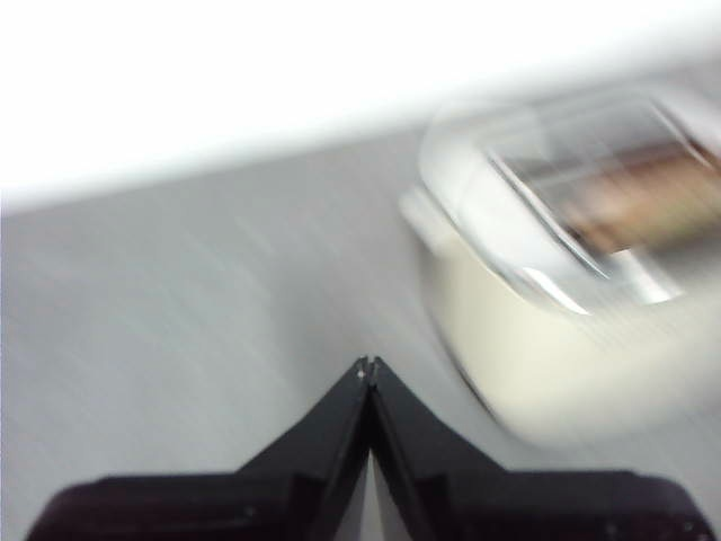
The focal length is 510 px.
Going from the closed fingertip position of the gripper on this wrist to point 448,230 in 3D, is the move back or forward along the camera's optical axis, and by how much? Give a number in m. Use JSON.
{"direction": "forward", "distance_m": 0.260}

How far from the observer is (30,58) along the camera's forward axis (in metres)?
0.60

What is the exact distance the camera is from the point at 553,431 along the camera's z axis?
44.4 cm

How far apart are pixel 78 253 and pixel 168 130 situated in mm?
216

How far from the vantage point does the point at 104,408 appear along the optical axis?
47.6 cm

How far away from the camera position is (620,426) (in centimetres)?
44.3

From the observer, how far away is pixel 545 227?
13.51 inches

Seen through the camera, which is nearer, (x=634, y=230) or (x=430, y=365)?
(x=634, y=230)

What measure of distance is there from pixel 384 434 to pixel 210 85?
2.297ft

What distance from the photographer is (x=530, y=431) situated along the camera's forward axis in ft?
1.46

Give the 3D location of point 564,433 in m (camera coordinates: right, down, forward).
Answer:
(0.168, 0.139, 0.442)

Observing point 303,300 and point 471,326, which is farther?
point 303,300

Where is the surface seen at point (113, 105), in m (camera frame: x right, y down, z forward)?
(-0.334, -0.217, 0.673)

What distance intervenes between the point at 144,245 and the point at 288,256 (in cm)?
18.0

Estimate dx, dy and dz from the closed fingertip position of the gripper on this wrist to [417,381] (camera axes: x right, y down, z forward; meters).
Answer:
(0.044, 0.074, 0.355)

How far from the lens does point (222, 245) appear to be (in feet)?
2.01

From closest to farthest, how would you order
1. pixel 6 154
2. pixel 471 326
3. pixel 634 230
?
pixel 634 230 < pixel 471 326 < pixel 6 154

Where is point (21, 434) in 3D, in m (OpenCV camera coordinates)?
(-0.314, 0.148, 0.463)

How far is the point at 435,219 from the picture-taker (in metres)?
0.41

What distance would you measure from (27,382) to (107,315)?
9.6 centimetres

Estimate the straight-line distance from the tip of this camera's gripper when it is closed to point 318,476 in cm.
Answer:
4.8

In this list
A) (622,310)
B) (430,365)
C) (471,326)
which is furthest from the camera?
(430,365)

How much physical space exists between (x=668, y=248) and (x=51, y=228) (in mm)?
675

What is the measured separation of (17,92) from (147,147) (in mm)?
161

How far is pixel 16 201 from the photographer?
2.257 ft

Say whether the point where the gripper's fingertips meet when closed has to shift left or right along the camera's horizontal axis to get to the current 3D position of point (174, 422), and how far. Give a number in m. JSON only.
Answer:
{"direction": "left", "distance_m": 0.177}

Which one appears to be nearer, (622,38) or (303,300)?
(303,300)
